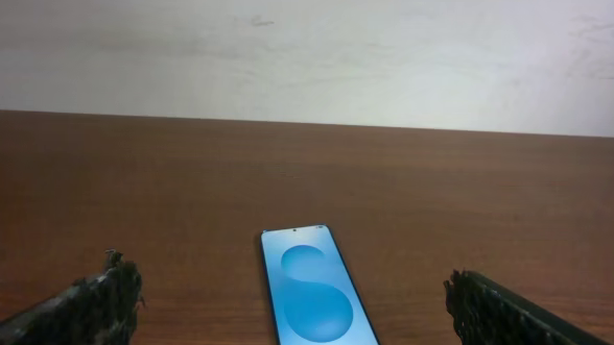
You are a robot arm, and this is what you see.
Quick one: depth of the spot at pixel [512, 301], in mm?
Somewhere near 75 mm.
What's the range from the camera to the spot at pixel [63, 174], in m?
About 0.439 m.
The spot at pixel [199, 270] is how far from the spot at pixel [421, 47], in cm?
Close to 49.0 cm.
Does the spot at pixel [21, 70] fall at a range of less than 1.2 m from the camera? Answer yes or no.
Yes.
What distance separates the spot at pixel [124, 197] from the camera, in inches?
About 16.0 in.
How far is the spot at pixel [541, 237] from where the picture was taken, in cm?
About 39.1 cm.
